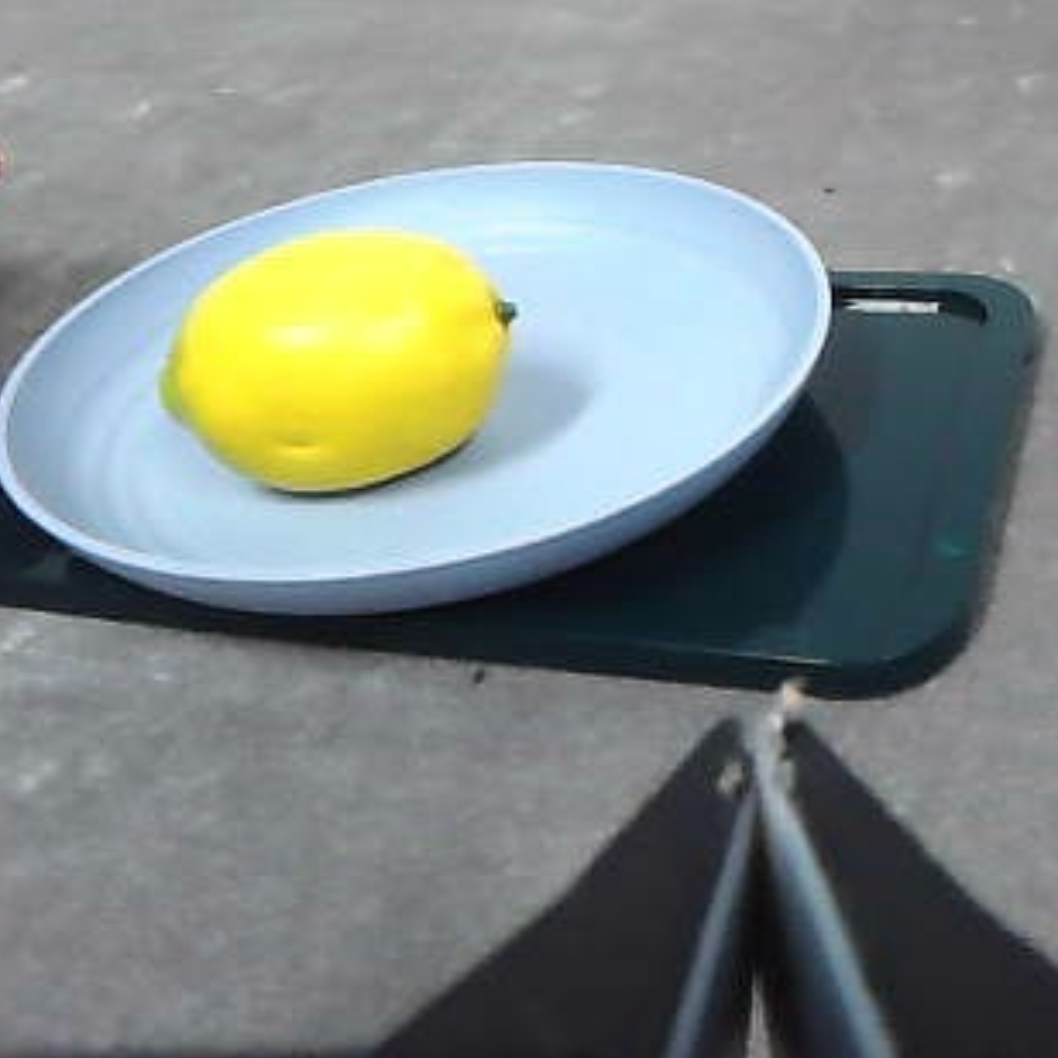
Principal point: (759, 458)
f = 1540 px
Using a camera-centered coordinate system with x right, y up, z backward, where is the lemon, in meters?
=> (-0.091, 0.021, -0.336)
